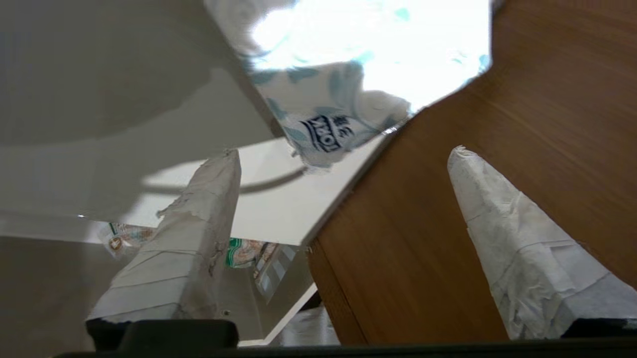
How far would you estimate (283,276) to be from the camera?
432 mm

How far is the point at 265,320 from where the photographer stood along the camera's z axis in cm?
45.3

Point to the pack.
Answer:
[329, 109]

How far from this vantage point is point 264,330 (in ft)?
1.490
